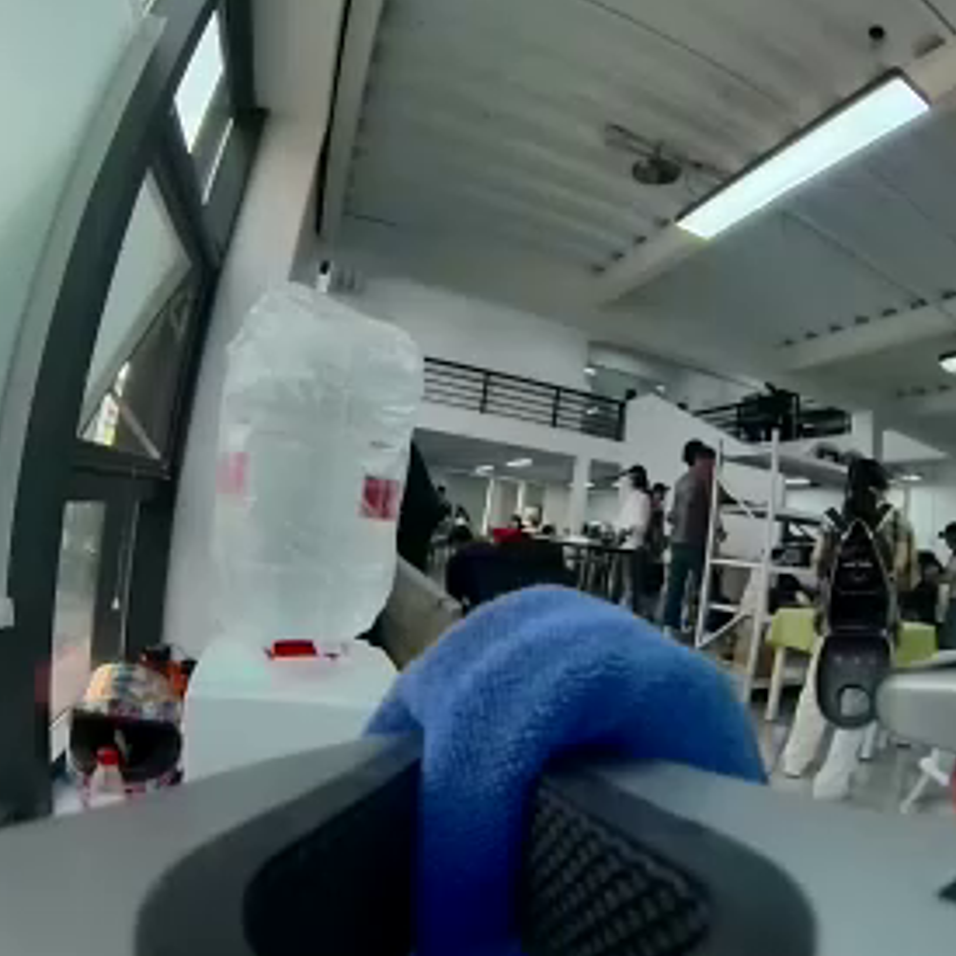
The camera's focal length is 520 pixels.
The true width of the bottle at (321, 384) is 0.231 m.
